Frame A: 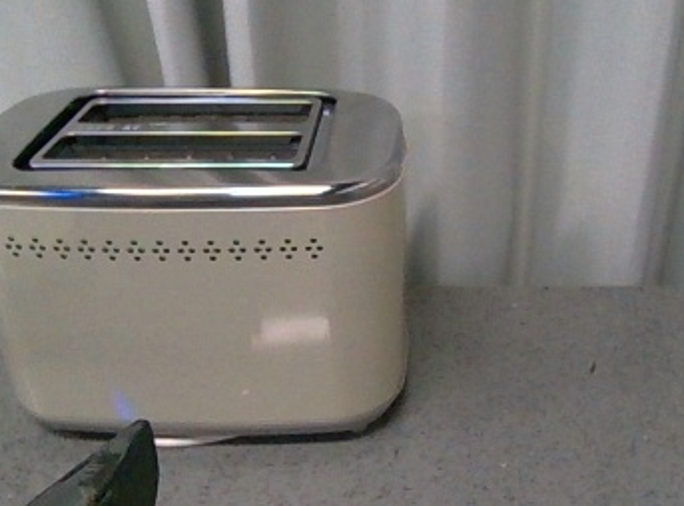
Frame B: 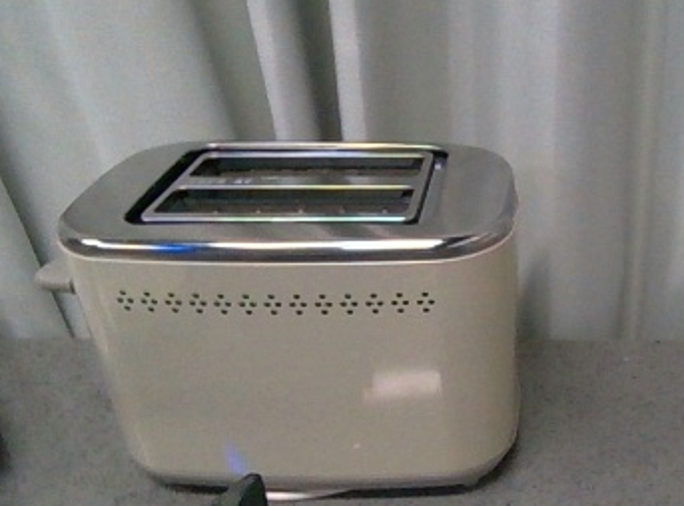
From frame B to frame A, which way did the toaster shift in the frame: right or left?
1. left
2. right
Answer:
1.
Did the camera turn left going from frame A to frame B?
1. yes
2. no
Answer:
1.
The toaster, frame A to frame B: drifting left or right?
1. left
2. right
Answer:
2.
